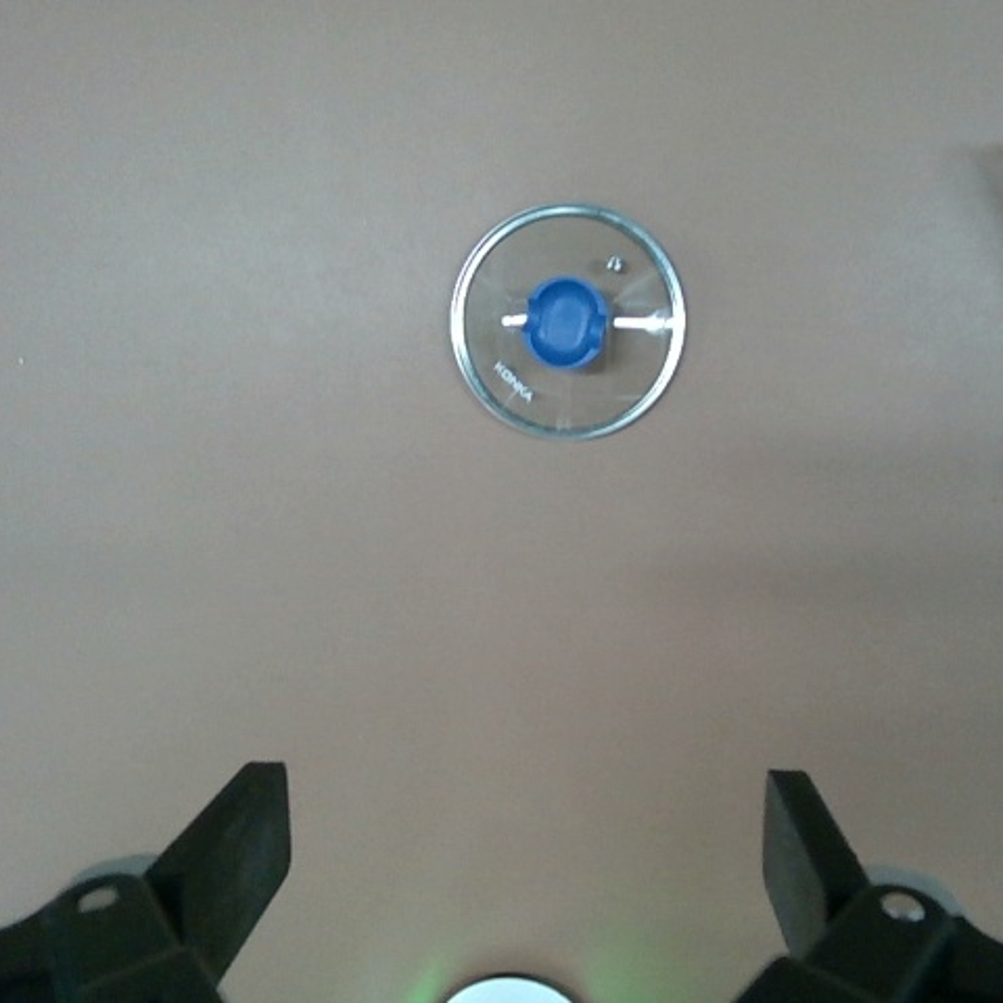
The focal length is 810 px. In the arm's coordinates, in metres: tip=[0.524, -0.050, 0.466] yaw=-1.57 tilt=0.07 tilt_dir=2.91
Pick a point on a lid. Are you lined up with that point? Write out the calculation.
Lid: at (573, 322)
Where the gripper would land: (576, 494)
Error right in the image ≈ 0.002 m
Error up in the image ≈ 0.127 m
Image right, in the arm's axes = (cos(yaw), sin(yaw)) = (cos(-1.57), sin(-1.57)) = (0.001, -1.000)
Image up, in the arm's axes = (-sin(yaw), cos(yaw)) = (1.000, 0.001)
Move = error right × image right + error up × image up = 0.002 × (0.001, -1.000) + 0.127 × (1.000, 0.001) = (0.127, -0.002) m
Goal = tip + move = (0.524, -0.050) + (0.127, -0.002) = (0.651, -0.052) m
Distance to move = √(0.127² + (-0.002)²) = 0.127 m
Lined up (within 0.02 m)? 0.127 ≥ 0.02, so no
